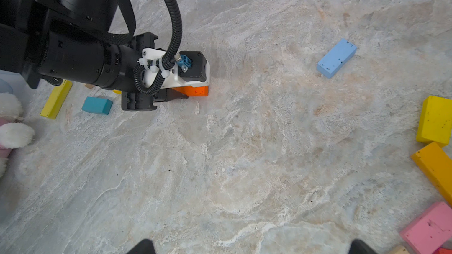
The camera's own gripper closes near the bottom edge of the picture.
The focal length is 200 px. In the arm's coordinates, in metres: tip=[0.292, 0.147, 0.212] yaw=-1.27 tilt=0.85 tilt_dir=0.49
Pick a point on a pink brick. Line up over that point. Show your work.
Pink brick: at (434, 227)
Going straight down, the gripper lands at: (284, 229)
Error right in the picture ≈ 0.177 m
Error up in the picture ≈ 0.006 m
Picture right, in the arm's axes = (cos(yaw), sin(yaw)) = (cos(-1.27), sin(-1.27)) = (0.296, -0.955)
Picture up, in the arm's axes = (-sin(yaw), cos(yaw)) = (0.955, 0.296)
Move = error right × picture right + error up × picture up = 0.177 × (0.296, -0.955) + 0.006 × (0.955, 0.296) = (0.058, -0.167) m
New position = tip + move = (0.292, 0.147) + (0.058, -0.167) = (0.350, -0.020) m
Distance to move = √(0.058² + (-0.167)²) = 0.177 m
Lined up before the move (within 0.02 m)? 0.177 ≥ 0.02, so no
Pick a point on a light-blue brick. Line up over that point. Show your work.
Light-blue brick: at (341, 53)
Going straight down, the gripper lands at: (284, 229)
Error right in the picture ≈ 0.108 m
Error up in the picture ≈ 0.252 m
Picture right, in the arm's axes = (cos(yaw), sin(yaw)) = (cos(-1.27), sin(-1.27)) = (0.296, -0.955)
Picture up, in the arm's axes = (-sin(yaw), cos(yaw)) = (0.955, 0.296)
Move = error right × picture right + error up × picture up = 0.108 × (0.296, -0.955) + 0.252 × (0.955, 0.296) = (0.273, -0.029) m
New position = tip + move = (0.292, 0.147) + (0.273, -0.029) = (0.565, 0.118) m
Distance to move = √(0.273² + (-0.029)²) = 0.275 m
Lined up before the move (within 0.02 m)? 0.275 ≥ 0.02, so no
